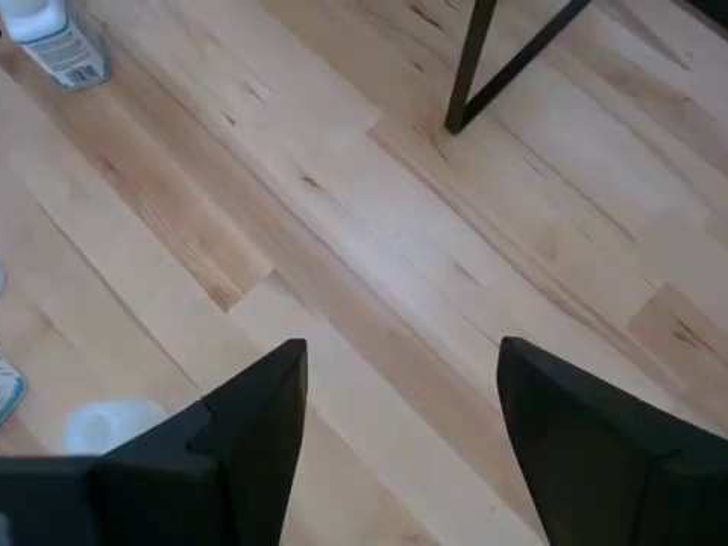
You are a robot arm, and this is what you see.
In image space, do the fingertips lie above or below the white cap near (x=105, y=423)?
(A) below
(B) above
B
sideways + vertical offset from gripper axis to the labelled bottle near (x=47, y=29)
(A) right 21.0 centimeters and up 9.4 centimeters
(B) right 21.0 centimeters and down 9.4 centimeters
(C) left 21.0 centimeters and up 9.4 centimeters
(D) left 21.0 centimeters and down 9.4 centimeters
C
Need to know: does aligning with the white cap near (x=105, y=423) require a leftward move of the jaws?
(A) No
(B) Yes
B
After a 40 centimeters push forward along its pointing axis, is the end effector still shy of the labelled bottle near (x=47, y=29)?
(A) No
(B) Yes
A
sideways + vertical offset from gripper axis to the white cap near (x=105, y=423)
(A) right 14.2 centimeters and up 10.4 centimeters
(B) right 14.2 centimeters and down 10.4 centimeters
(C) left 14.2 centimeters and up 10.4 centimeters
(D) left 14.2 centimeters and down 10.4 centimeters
D
